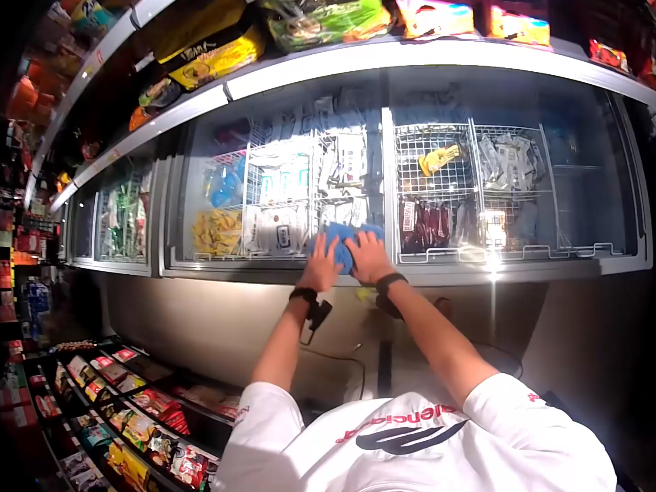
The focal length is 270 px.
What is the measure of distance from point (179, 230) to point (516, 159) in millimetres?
1349

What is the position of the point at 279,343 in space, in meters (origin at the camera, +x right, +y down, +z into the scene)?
(-0.087, 0.166, 0.434)

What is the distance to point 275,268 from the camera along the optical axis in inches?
33.74

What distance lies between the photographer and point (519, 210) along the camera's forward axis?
2.722 feet

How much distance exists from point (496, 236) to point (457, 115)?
0.516m

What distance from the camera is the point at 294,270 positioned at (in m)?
0.862

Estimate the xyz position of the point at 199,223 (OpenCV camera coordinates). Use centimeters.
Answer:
(-58.0, -10.0, 109.9)

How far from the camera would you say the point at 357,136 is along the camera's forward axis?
0.913 meters

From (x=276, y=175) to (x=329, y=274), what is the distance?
24.17 inches

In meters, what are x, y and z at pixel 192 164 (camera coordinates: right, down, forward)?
(-0.631, -0.364, 1.076)

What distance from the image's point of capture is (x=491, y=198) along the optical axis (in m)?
0.851

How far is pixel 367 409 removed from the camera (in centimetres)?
36.5

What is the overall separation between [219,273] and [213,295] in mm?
933

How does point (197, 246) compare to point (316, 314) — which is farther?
point (197, 246)

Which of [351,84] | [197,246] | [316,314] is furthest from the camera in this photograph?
[197,246]

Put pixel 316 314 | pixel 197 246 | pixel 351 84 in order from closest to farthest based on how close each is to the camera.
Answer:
pixel 316 314 < pixel 351 84 < pixel 197 246

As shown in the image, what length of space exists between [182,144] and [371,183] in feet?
2.768

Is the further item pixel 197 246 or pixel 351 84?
pixel 197 246

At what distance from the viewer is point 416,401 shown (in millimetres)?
335

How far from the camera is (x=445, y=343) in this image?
12.87 inches

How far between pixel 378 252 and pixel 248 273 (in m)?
0.482

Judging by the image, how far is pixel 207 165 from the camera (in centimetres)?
115.7
